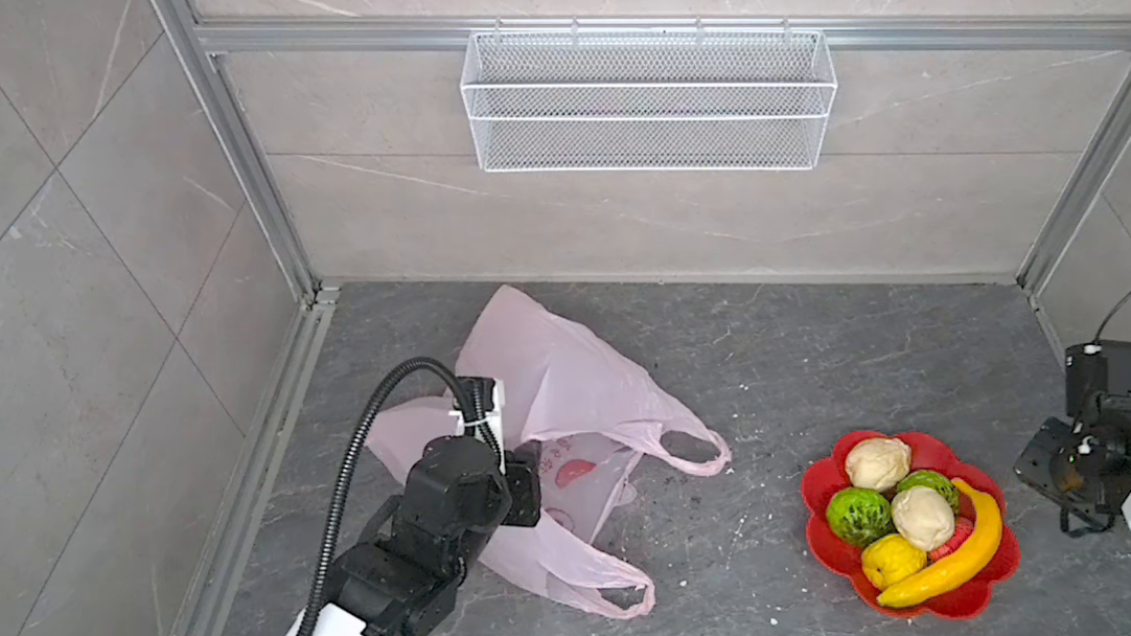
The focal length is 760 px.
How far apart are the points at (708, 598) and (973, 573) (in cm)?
30.0
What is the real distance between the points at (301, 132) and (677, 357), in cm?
61.8
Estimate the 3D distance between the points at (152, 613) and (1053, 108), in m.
1.312
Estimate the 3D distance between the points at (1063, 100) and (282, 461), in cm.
115.7
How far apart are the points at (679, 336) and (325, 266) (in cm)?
58.7
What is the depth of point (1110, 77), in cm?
99.5
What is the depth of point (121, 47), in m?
0.830
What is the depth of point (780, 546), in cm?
94.8
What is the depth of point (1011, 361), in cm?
113.7
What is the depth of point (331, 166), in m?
1.101
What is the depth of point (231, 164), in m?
1.053
